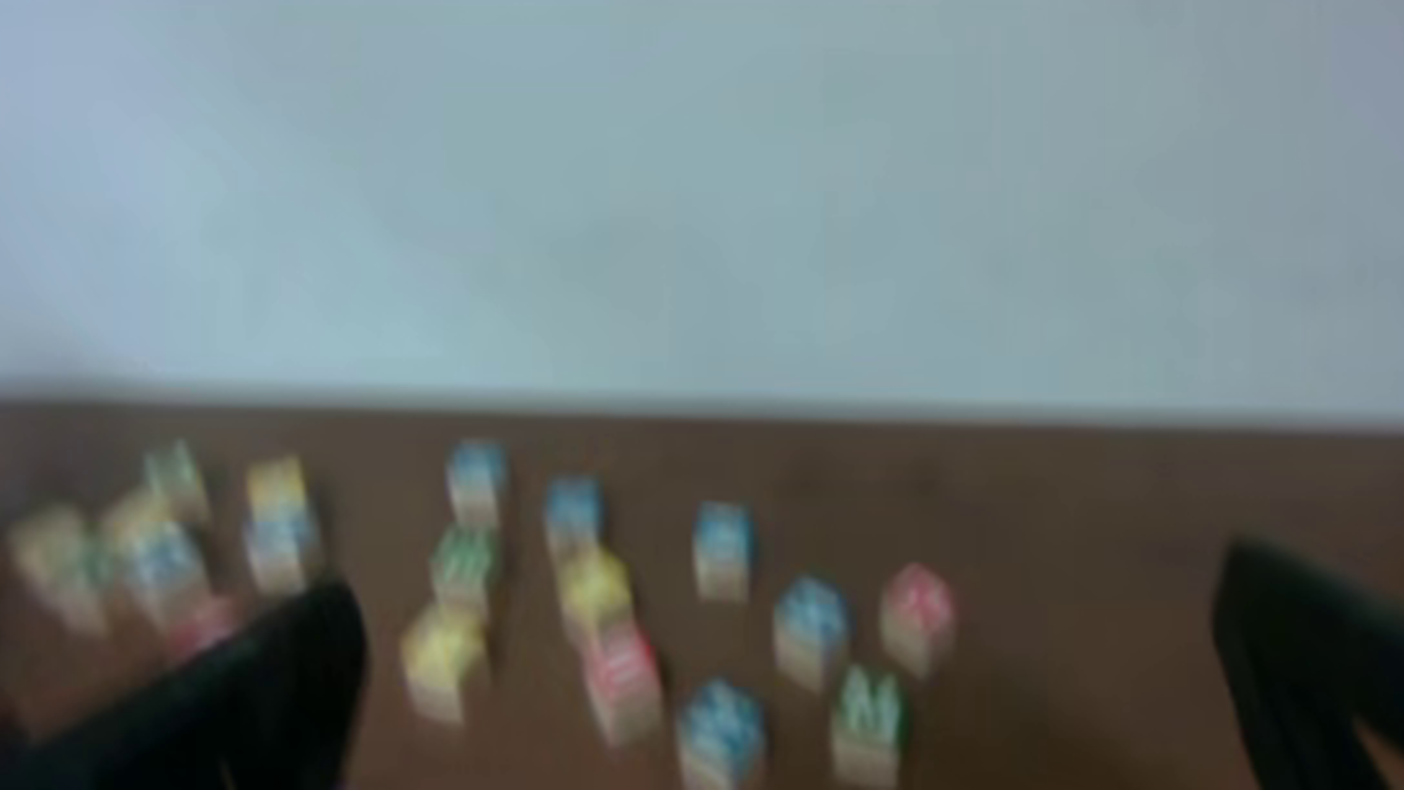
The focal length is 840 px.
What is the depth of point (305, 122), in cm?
57.7
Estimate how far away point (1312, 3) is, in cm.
52.5
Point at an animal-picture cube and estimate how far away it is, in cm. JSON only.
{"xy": [868, 721], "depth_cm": 39.3}
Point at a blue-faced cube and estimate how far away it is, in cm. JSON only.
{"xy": [718, 726], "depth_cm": 38.8}
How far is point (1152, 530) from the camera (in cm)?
55.5
